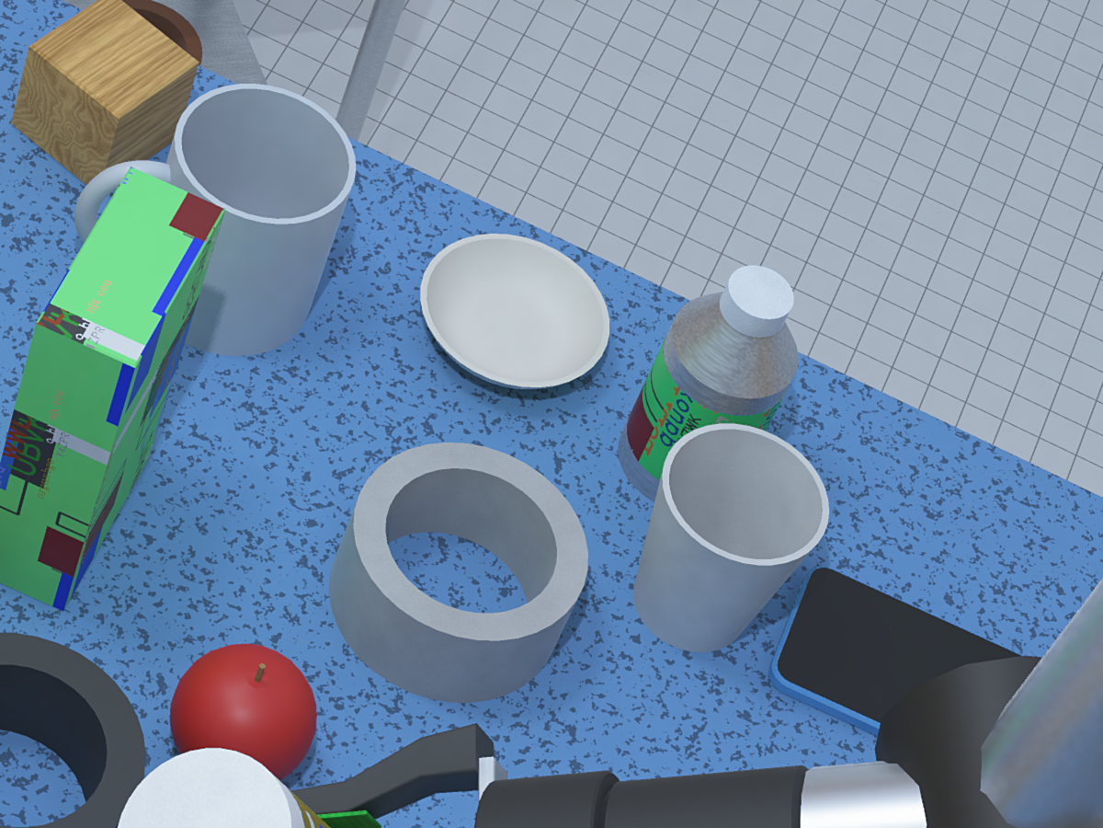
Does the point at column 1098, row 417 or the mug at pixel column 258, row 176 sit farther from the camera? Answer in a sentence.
The point at column 1098, row 417 is more distant.
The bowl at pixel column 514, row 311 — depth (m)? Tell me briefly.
1.77m or so.
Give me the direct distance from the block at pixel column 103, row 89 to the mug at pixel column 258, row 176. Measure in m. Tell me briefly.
Straight line: 0.08m.
